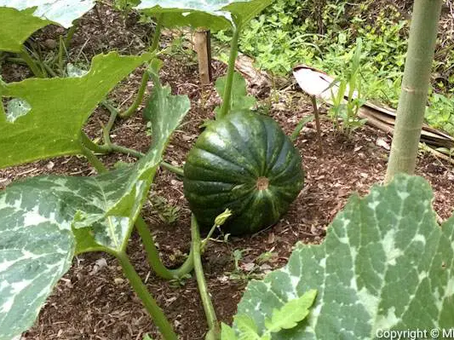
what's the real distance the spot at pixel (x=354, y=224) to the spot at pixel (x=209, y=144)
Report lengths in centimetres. It's about 48.9 centimetres.
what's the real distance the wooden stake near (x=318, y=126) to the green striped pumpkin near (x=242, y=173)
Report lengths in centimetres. It's about 22.9 centimetres.
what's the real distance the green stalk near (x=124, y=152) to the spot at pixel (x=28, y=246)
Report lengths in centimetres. It's about 43.2 centimetres.
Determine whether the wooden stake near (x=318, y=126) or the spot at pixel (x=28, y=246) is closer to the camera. The spot at pixel (x=28, y=246) is nearer the lens.
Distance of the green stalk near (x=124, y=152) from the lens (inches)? Somewhere near 60.1 inches.
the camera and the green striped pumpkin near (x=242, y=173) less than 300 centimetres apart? yes
